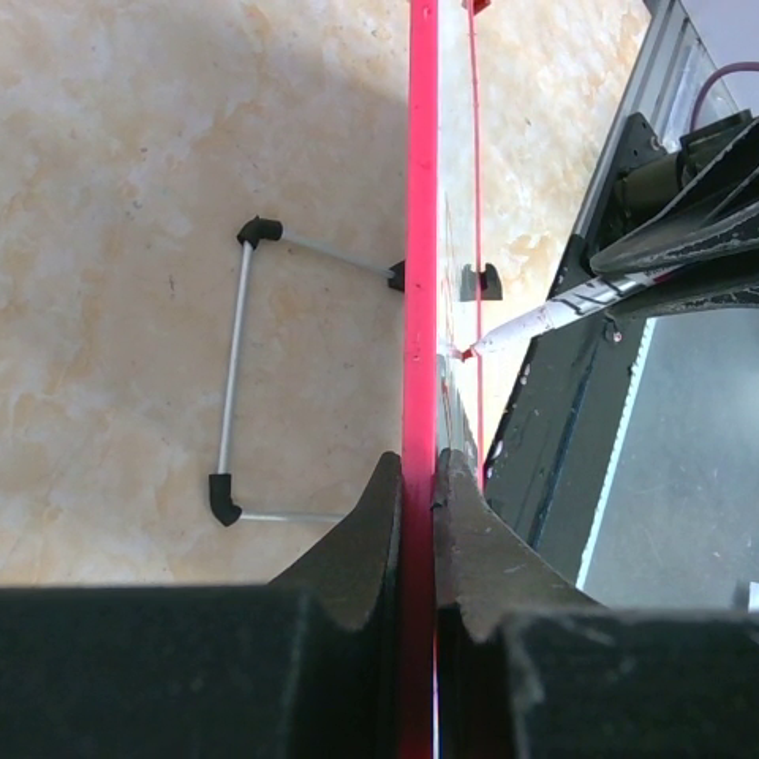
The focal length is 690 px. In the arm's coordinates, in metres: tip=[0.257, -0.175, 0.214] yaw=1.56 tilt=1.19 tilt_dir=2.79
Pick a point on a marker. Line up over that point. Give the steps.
Marker: at (600, 293)
Where the gripper would land: (133, 493)
Error right in the image: about 0.088 m
Error up in the image: about 0.062 m
Image right, in the arm's axes = (cos(yaw), sin(yaw)) = (cos(1.56), sin(1.56)) = (0.011, 1.000)
Image up, in the arm's axes = (-sin(yaw), cos(yaw)) = (-1.000, 0.011)
Move = error right * image right + error up * image up = 0.088 * (0.011, 1.000) + 0.062 * (-1.000, 0.011) = (-0.061, 0.089) m
New position = tip + move = (0.257, -0.175) + (-0.061, 0.089) = (0.196, -0.086) m
Distance to move = sqrt((-0.061)^2 + 0.089^2) = 0.108 m
Lined up to begin with (within 0.02 m)? 0.108 >= 0.02, so no
